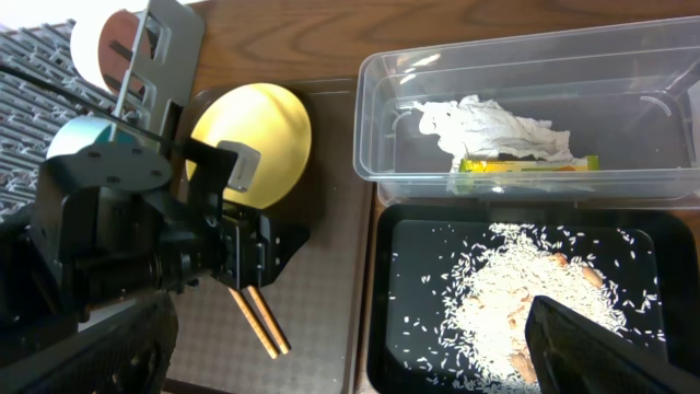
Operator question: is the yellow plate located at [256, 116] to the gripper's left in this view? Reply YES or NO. YES
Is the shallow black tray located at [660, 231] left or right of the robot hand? right
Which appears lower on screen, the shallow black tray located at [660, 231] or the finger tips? the finger tips
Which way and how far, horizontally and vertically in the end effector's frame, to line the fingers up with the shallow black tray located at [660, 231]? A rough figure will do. right by 289 mm, then down by 95 mm
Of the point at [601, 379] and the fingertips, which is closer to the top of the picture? the fingertips
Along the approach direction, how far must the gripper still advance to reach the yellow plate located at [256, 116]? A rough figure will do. 422 mm
